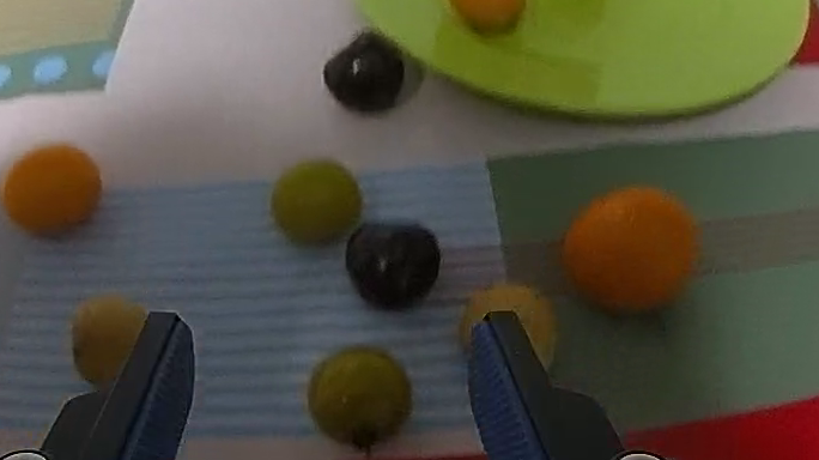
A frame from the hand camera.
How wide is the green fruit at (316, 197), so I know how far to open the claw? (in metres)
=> About 0.029 metres, judging by the image.
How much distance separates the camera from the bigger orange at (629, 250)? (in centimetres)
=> Looks like 18.9 centimetres.
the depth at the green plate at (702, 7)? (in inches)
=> Approximately 11.7 inches.
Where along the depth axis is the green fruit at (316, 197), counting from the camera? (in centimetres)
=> Close to 22.9 centimetres.
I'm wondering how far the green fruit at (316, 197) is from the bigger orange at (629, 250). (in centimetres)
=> They're about 9.6 centimetres apart.
